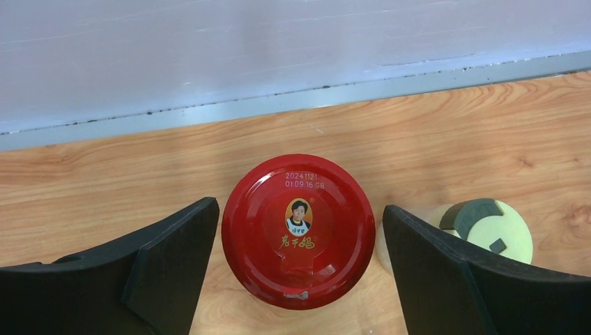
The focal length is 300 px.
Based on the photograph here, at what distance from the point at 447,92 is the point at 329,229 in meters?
0.254

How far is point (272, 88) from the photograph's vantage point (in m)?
0.302

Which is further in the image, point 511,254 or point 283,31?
point 283,31

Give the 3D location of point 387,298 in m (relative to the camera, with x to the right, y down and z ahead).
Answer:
(0.073, 0.108, 0.253)

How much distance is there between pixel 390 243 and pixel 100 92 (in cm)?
25.5

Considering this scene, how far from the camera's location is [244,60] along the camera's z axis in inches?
9.73

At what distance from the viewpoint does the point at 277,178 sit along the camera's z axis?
128mm

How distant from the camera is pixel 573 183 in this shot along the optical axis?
0.974 feet

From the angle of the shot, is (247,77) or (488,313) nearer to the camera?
(488,313)

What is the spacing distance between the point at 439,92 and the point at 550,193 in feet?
0.479

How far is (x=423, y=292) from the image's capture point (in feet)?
0.324

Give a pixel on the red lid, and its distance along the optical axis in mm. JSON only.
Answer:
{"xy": [298, 231], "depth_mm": 125}

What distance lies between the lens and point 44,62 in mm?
200

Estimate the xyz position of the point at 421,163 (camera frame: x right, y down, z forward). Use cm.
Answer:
(11.5, -0.7, 28.7)

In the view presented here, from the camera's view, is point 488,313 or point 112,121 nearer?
point 488,313

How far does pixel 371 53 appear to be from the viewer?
0.276m

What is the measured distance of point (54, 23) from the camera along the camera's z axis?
0.563 feet

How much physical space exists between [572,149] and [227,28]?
355 millimetres
